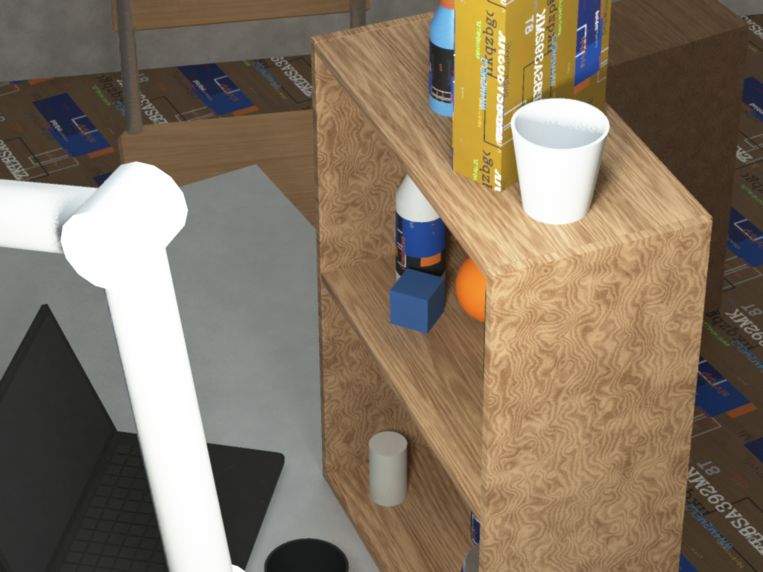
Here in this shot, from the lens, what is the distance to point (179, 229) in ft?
6.588

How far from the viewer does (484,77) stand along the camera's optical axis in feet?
6.777

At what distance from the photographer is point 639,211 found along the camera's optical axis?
209.8 cm

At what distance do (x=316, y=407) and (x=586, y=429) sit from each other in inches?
27.14

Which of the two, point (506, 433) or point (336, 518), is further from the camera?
point (336, 518)

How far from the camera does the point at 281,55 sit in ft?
16.199

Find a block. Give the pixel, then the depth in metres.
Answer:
[416, 300], 2.410 metres

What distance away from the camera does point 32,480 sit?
2.560 m

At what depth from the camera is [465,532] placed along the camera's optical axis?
2609 mm

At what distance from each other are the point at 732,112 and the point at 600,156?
1.940 meters

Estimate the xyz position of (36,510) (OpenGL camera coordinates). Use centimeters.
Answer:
(-38.2, -24.9, -255.7)

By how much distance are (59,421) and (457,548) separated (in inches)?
18.80

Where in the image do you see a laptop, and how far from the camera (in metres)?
(96, 473), 2.693 metres

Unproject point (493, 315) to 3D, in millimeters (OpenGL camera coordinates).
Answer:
(100, -26, -2046)

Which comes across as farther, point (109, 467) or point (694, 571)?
point (694, 571)

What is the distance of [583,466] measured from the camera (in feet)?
7.220

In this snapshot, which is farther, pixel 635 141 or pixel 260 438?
pixel 260 438

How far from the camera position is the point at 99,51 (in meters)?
4.859

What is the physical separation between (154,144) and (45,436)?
1280mm
